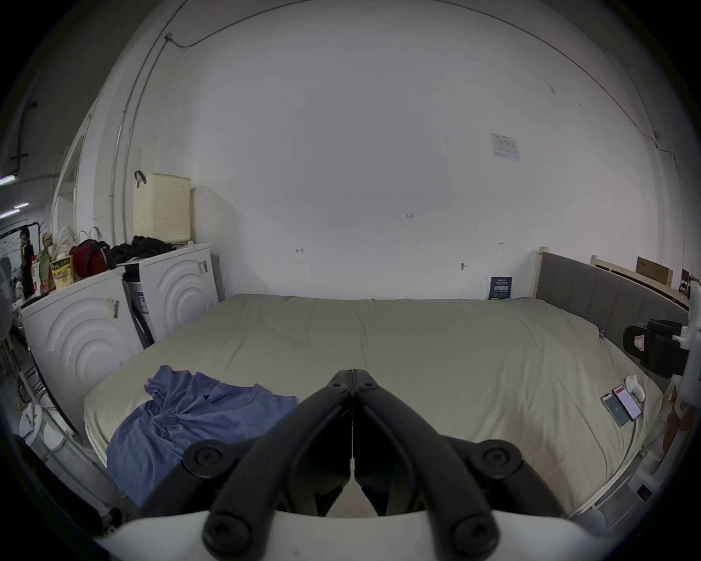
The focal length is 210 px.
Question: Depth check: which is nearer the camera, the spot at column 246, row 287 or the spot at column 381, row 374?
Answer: Looking at the spot at column 246, row 287 and the spot at column 381, row 374, what sits nearer the lens is the spot at column 381, row 374.

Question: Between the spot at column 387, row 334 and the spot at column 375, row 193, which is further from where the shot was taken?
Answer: Between the spot at column 375, row 193 and the spot at column 387, row 334, the greater distance from the camera belongs to the spot at column 375, row 193.

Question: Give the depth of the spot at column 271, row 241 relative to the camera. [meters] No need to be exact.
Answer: The distance from the camera to the spot at column 271, row 241 is 1.20 m.

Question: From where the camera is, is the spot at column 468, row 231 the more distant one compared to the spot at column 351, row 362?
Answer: yes

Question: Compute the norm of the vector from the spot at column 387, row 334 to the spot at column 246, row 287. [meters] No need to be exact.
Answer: The distance of the spot at column 387, row 334 from the spot at column 246, row 287 is about 1.02 m.

